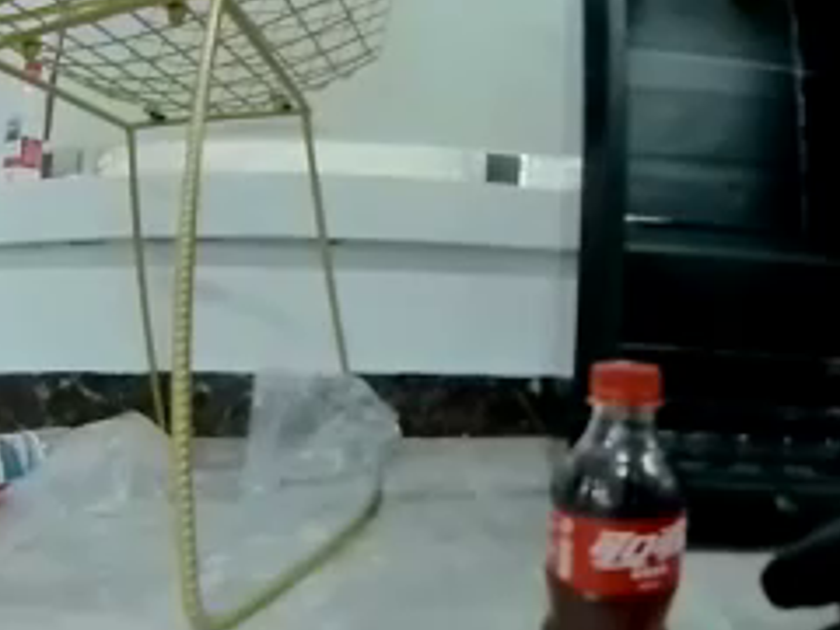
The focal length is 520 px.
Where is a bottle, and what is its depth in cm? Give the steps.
Location: (617, 495)
Opposite edges: (555, 510), (684, 522)
Apparent size = sqrt((684 - 555)^2 + (522 - 510)^2) = 130 px
Physical size ≈ 5.3 cm
Depth = focal length * physical size / apparent size = 520 * 5.3 / 130 = 21.2 cm
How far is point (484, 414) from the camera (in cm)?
80.1
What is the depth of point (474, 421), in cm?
80.0
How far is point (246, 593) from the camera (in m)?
0.321
